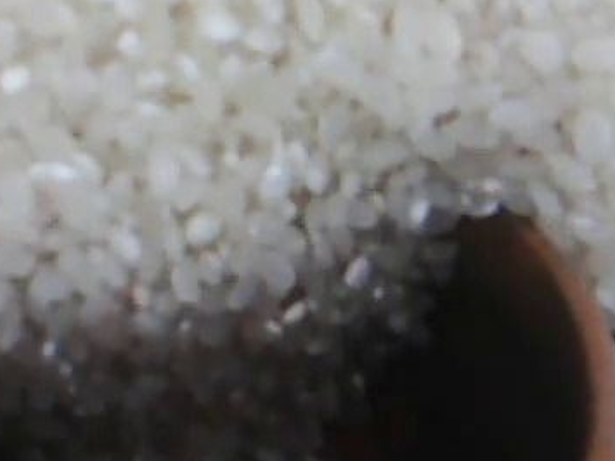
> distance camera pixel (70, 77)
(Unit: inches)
Depth: 2.8 inches.
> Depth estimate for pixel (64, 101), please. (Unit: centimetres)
The camera is 7.1 centimetres from pixel (64, 101).
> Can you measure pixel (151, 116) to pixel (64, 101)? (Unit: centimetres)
Around 0.8 centimetres, point to point.
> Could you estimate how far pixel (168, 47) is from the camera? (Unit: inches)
Looks like 2.8 inches.
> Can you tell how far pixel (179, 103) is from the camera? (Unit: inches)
2.9 inches or so.
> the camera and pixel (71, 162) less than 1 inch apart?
nope
